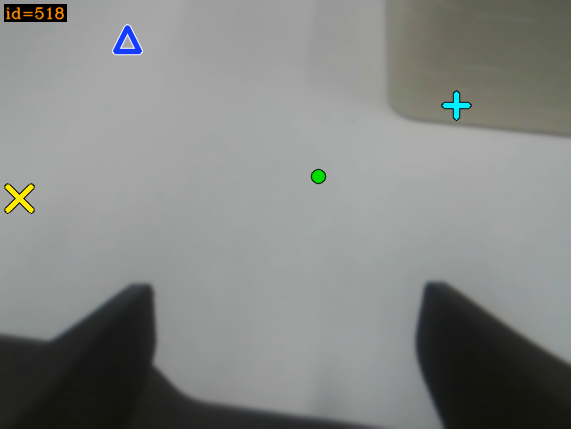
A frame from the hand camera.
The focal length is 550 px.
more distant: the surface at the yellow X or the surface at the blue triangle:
The surface at the blue triangle.
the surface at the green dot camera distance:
0.441 metres.
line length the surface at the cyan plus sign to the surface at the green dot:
0.134 metres.
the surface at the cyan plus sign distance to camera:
0.464 metres.
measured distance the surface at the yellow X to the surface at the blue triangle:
0.193 metres.
